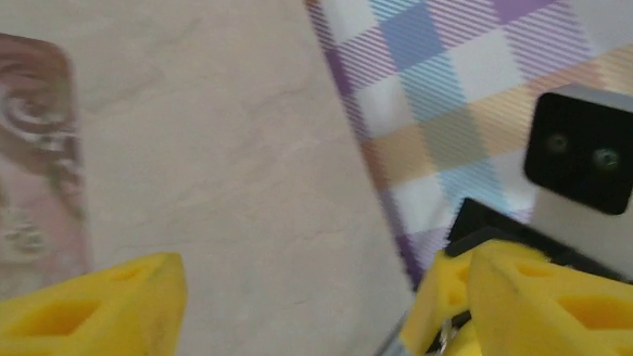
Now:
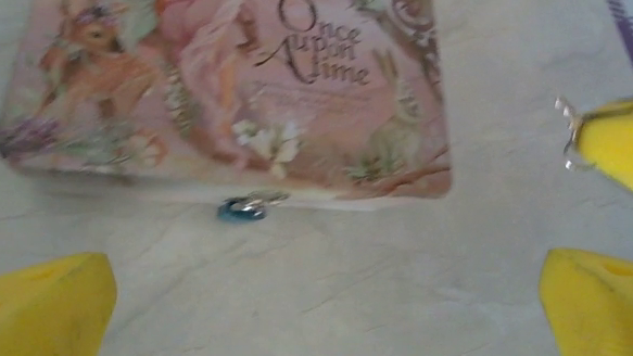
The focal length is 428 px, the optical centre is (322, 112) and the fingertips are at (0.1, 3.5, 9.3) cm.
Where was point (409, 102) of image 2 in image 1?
[25, 234]
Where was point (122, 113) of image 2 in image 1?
out of view
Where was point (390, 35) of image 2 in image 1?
out of view
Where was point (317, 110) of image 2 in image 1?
out of view
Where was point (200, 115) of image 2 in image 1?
out of view
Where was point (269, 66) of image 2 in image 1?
out of view
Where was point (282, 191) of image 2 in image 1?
out of view
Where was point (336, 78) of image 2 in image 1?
out of view
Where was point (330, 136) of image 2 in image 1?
out of view
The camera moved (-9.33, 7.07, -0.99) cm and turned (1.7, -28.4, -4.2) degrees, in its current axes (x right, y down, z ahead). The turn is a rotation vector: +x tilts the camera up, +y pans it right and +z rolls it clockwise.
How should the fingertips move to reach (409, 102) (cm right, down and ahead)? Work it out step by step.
Match in image 1: (25, 234)
Lens distortion: small
With the camera's turn undone = (25, 234) rotated by (-1.7, 28.4, 4.2) degrees = (266, 214)
Disparity in x = 266 - 409 = -143 px
Pixels from centre = 266 - 322 = -56 px
Depth = (focal length * move right - pixels from centre * move ahead) / disparity = (428 * (-9.33) - (-56) * (-0.99)) / (-143) = (-3993.24 - 55.44) / (-143) = -4048.68 / (-143) = 28.3 cm
Right of the camera = (x - centre x) * depth / focal length = (409 - 322) * 28.3 / 428 = 5.8 cm
Down from the camera = (y - centre y) * depth / focal length = (102 - 112) * 28.3 / 428 = -0.7 cm
From the fingertips = (right, down, depth) - fingertips = (5.8, -0.7, 28.3) - (0.1, 3.5, 9.3) = (5.7, -4.2, 19.0) cm
If I closed now, would that point be between the fingertips? no
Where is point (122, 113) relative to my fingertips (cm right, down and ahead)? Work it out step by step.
Match in image 1: out of view, so can't triangulate
Estimated depth ≈ 19.6 cm
Right of the camera ≈ -9.3 cm
Down from the camera ≈ 0.1 cm
From the fingertips = (right, down, depth) - fingertips = (-9.3, 0.1, 19.6) - (0.1, 3.5, 9.3) = (-9.4, -3.4, 10.3) cm
If I closed now, would that point be between the fingertips? no
